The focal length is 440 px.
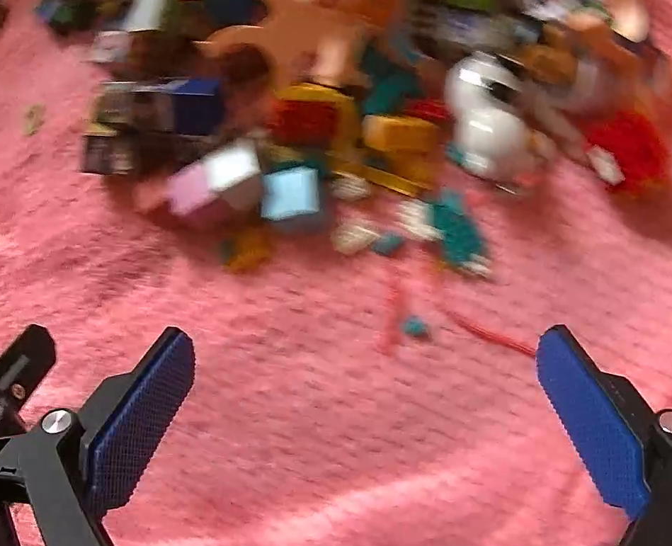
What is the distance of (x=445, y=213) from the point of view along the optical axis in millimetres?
177

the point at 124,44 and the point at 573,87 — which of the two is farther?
the point at 124,44

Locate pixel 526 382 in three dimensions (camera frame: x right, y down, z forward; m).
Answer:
(0.078, 0.048, 0.167)

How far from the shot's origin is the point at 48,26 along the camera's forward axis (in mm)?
224

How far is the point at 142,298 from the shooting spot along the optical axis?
21.6 cm

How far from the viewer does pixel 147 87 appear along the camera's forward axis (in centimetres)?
17.5

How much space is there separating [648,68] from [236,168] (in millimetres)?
188

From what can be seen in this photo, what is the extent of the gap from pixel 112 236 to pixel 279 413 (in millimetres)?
128

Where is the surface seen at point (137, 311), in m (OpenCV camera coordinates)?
(-0.104, 0.023, 0.215)

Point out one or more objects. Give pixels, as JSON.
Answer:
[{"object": "thin red thread", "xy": [484, 332]}]

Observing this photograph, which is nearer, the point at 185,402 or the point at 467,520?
the point at 467,520

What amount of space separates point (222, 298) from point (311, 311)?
4.3cm

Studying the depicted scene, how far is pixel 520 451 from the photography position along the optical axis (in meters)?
0.163

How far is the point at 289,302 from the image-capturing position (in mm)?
195

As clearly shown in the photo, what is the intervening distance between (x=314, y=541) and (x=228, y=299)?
0.119 m

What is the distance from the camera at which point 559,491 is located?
0.151m

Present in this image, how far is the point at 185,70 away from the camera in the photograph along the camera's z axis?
197 millimetres

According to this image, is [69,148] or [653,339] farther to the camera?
[69,148]
